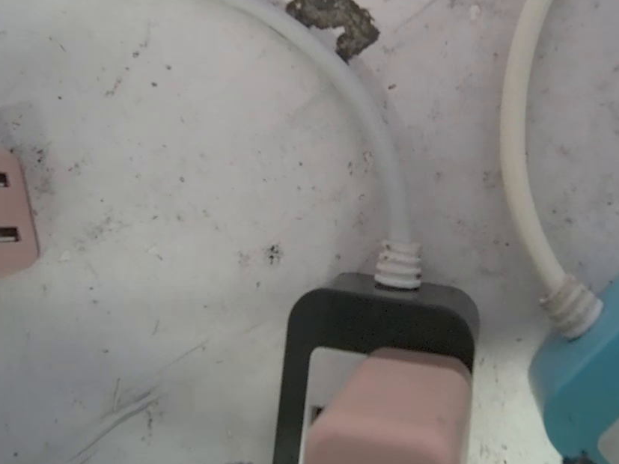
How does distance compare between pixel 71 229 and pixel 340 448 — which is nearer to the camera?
pixel 340 448

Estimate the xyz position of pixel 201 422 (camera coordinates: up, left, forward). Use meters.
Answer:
(-0.058, 0.033, 0.181)

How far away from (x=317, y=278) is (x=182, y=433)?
6.8 centimetres

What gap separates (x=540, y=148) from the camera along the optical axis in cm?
14.1

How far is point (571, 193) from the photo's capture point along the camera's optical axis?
0.453 ft

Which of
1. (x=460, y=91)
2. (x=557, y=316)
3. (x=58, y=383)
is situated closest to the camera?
(x=557, y=316)

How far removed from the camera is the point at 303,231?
167 millimetres

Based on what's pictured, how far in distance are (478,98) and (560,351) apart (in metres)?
0.073

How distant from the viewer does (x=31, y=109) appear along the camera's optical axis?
202 millimetres

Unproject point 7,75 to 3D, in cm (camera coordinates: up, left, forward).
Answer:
(5.5, 10.7, 20.5)

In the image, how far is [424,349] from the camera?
0.408ft

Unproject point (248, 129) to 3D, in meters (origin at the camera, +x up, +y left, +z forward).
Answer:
(0.033, 0.019, 0.173)

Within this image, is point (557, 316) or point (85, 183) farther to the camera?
point (85, 183)

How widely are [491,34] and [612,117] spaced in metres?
0.043

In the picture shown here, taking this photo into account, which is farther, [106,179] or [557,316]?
[106,179]

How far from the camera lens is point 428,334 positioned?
0.406 ft

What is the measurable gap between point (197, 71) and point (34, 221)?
7.9 centimetres

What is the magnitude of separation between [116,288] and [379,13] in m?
0.125

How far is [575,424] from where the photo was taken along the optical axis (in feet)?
0.371

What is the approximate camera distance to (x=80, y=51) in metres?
0.195

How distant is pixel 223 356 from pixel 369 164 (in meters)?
0.077

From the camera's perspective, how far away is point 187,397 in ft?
0.598

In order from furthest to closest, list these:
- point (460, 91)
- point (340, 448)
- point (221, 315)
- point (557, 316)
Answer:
point (221, 315), point (460, 91), point (557, 316), point (340, 448)
